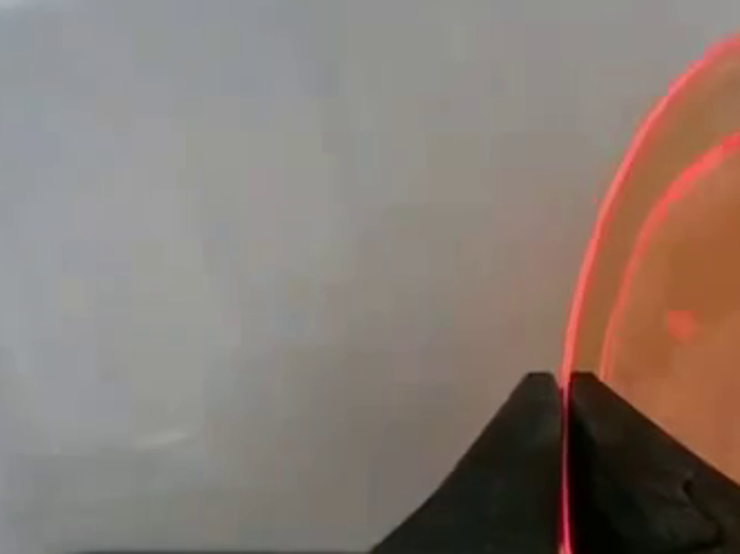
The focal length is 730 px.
**Question:** What's the distance from my viewpoint to point [653, 168]? Use centimeters. Return JSON.
**Answer:** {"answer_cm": 16.2}

**Question:** I need the actual distance from point [168, 144] to point [289, 146], not the on-screen one. Use centimeters. Return JSON.
**Answer:** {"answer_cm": 2.3}

**Question:** depth from camera for point [526, 50]
Use centimeters. Return JSON.
**Answer:** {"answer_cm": 16.6}

**Question:** Depth reading at point [175, 94]? Use centimeters. Return JSON.
**Answer:** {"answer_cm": 15.4}

